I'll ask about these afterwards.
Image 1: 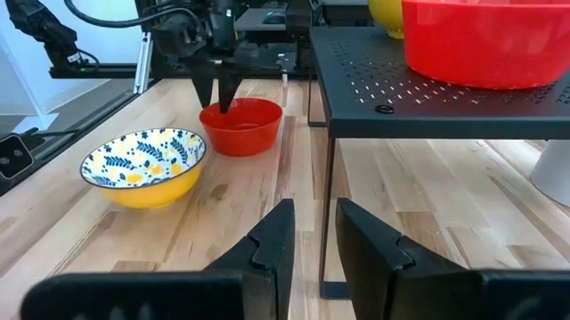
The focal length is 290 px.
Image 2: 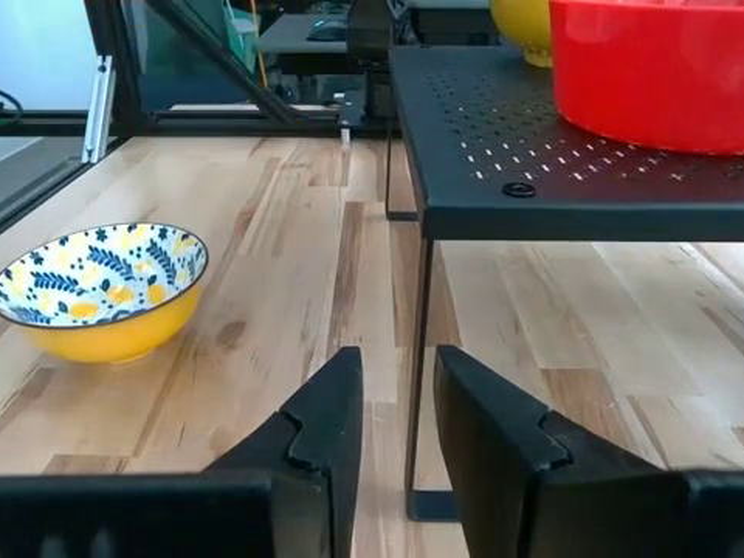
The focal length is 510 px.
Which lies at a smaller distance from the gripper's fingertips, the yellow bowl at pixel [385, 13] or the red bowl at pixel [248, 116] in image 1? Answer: the yellow bowl
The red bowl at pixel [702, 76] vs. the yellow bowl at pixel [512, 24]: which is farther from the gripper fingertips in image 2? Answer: the yellow bowl
